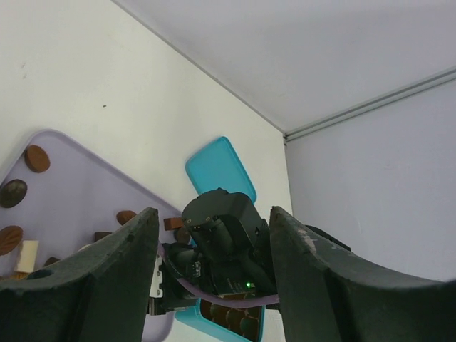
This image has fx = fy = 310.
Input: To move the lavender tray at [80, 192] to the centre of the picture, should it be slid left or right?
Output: right
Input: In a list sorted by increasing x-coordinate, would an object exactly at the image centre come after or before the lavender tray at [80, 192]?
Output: after
